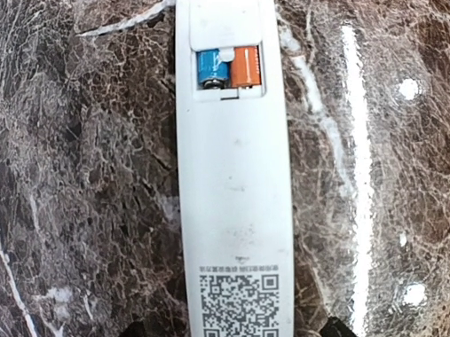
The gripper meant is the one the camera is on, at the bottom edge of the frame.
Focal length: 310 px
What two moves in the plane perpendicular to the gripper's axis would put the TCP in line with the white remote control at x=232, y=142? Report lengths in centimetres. It's 0.1 centimetres left and 5.8 centimetres up.
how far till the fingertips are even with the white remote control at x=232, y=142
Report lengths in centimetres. The white remote control at x=232, y=142 is 2.7 centimetres ahead.
